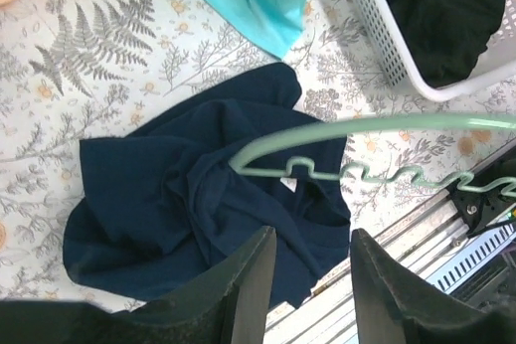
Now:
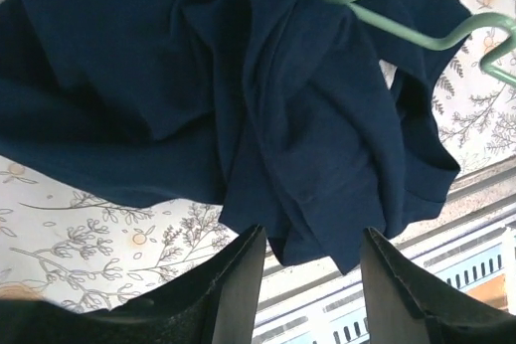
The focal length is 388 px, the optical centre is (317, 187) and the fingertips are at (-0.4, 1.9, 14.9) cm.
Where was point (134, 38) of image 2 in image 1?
[147, 202]
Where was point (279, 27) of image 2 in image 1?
[200, 184]
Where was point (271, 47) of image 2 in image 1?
[198, 193]
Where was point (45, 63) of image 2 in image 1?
[103, 228]
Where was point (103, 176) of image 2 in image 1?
[141, 283]
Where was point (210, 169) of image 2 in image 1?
[199, 262]
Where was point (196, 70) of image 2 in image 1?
[180, 209]
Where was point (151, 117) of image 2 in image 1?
[161, 242]
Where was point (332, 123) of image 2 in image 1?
[240, 219]
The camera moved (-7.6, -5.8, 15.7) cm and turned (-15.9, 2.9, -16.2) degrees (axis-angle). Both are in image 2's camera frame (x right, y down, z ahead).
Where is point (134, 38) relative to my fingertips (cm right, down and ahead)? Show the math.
Same point in image 1: (147, 202)
Lens distortion: small
Without the rotation = (147, 202) rotated by (15.9, -2.9, 16.2) degrees = (133, 38)
Parallax in x = 133 - 134 = -1 px, too small to triangulate
Estimated depth ~ 19.4 cm
Right of the camera ~ -9.3 cm
Down from the camera ~ -7.6 cm
From the fingertips = (right, down, depth) - fingertips = (-9.3, -7.6, 19.4) - (-0.4, 1.9, 14.9) = (-8.9, -9.5, 4.5) cm
Would the fingertips close on that exact spot? no
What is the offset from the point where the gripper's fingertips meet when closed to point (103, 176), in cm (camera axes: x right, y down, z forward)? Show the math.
Same point in image 1: (141, 283)
Lens distortion: small
Without the rotation = (141, 283) rotated by (15.9, -2.9, 16.2) degrees = (114, 120)
Parallax in y = 120 - 176 = -56 px
Pixels from centre = 120 - 187 = -67 px
Depth = (focal length * move down - pixels from centre * move ahead) / parallax = (388 * (-5.8) - (-67) * 15.7) / (-56) = (-2250.4 - (-1051.9)) / (-56) = -1198.5 / (-56) = 21.4 cm
Right of the camera = (x - centre x) * depth / focal length = (103 - 317) * 21.4 / 388 = -11.8 cm
Down from the camera = (y - centre y) * depth / focal length = (176 - 187) * 21.4 / 388 = -0.6 cm
From the fingertips = (right, down, depth) - fingertips = (-11.8, -0.6, 21.4) - (-0.4, 1.9, 14.9) = (-11.4, -2.5, 6.5) cm
Would the fingertips close on that exact spot? no
